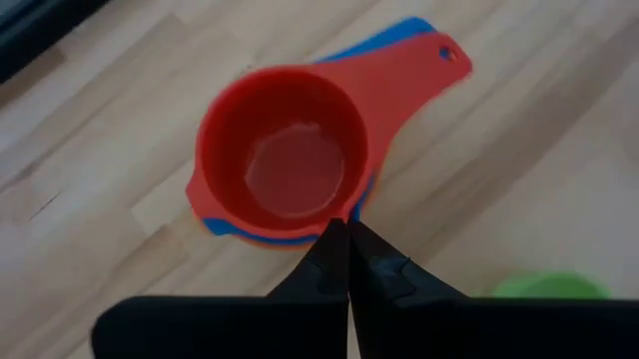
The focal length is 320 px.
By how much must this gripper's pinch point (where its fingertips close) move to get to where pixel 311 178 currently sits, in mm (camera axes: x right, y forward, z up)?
(-16, 61, 22)

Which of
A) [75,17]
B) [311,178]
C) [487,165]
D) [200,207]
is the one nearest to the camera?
[200,207]

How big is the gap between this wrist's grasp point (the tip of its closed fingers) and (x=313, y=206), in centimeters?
6.1

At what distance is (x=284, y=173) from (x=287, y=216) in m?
0.024

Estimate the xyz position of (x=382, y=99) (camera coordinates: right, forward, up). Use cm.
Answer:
(2.7, 14.1, 3.7)

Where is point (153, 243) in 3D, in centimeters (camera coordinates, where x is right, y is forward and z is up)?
(-10.4, 19.9, -3.8)

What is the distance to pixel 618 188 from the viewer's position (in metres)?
0.185

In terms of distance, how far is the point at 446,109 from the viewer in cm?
19.9

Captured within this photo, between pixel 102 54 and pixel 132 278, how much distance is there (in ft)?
0.509

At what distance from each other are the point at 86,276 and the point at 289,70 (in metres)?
0.181

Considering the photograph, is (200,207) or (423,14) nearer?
(200,207)

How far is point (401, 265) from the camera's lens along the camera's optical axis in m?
0.073

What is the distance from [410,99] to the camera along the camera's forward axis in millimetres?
145

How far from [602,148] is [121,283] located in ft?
0.985

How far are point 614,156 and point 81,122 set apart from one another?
33.6cm

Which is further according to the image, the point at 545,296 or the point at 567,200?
the point at 567,200

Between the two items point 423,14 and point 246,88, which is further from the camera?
point 423,14

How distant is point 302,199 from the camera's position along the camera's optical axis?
0.169 meters

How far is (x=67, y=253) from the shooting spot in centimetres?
20.2

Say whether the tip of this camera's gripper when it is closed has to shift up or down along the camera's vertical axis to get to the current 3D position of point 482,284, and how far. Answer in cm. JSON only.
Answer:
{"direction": "down", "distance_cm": 3.9}

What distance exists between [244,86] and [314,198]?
0.215 feet

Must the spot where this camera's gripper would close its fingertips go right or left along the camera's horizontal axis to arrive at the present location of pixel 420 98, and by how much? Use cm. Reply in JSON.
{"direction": "right", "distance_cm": 3.5}

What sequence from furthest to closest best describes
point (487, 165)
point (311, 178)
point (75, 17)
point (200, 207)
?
point (75, 17), point (487, 165), point (311, 178), point (200, 207)

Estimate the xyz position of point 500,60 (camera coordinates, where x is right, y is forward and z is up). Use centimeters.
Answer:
(11.3, 20.2, 7.7)

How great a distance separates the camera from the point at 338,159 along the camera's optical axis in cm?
17.1

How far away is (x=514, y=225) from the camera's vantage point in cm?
18.5

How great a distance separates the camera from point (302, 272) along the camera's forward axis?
0.068 metres
